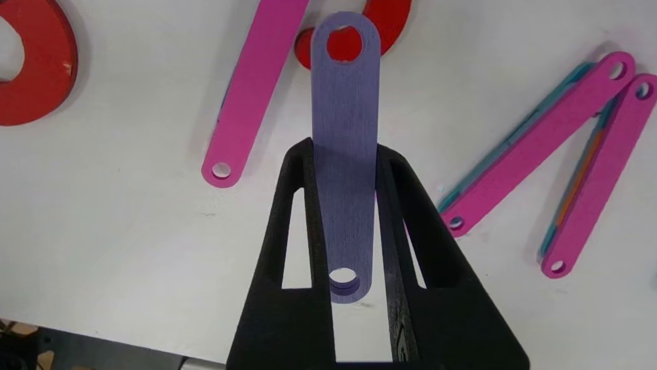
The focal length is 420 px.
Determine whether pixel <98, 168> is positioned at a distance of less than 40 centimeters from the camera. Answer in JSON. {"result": true}
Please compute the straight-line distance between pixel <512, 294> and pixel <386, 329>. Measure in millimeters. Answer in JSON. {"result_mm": 88}
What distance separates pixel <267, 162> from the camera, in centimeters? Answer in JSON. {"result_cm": 22.6}
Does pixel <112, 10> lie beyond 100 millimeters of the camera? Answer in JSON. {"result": true}
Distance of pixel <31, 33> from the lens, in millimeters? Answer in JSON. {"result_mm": 177}
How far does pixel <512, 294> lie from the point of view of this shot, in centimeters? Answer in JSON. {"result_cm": 29.0}
